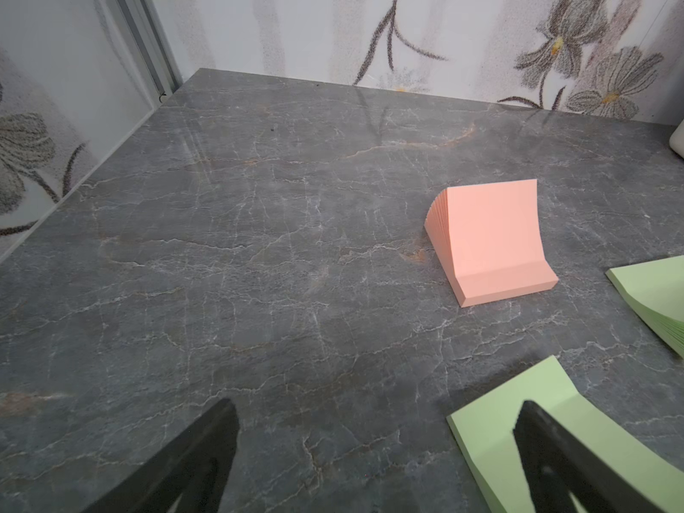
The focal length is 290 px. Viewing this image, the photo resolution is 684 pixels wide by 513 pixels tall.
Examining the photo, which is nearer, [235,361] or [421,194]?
[235,361]

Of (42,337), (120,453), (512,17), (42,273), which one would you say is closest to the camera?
(120,453)

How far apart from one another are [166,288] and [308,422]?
0.125 metres

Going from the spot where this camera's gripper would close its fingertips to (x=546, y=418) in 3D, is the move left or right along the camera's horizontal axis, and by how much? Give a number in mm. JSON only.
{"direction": "right", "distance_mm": 45}

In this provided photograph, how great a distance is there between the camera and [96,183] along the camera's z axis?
264 mm

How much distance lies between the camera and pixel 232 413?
10.2 cm

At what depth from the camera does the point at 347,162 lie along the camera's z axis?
284 mm

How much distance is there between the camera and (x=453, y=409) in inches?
6.02

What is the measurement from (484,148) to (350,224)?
18.8 centimetres

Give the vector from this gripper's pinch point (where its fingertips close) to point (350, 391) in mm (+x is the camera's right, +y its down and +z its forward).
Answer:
(-5, 20, 65)

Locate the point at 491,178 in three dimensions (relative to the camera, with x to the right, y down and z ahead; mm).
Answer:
(151, -74, 272)

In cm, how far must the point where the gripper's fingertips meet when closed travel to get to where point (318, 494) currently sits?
7.0

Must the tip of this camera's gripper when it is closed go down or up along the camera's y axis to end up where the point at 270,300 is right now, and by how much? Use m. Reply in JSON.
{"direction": "up", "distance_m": 0.023}

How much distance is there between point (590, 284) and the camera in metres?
0.198

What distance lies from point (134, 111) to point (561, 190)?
484 millimetres

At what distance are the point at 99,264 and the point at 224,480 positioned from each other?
0.603 feet

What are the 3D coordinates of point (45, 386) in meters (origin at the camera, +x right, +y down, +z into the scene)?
(-0.153, 0.063, 0.167)

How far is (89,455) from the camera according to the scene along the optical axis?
0.486 feet

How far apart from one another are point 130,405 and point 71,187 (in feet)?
0.822

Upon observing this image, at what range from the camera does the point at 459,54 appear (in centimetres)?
35.9

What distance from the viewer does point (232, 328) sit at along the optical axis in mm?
183

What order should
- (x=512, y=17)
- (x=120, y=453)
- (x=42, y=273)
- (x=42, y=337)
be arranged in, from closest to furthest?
(x=120, y=453) < (x=42, y=337) < (x=42, y=273) < (x=512, y=17)

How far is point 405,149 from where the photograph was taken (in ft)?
0.984

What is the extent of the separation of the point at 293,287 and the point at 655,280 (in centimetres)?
27.4

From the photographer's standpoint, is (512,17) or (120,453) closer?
(120,453)

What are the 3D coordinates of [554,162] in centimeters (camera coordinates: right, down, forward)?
(23.3, -9.7, 28.9)

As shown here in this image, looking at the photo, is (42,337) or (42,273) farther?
(42,273)
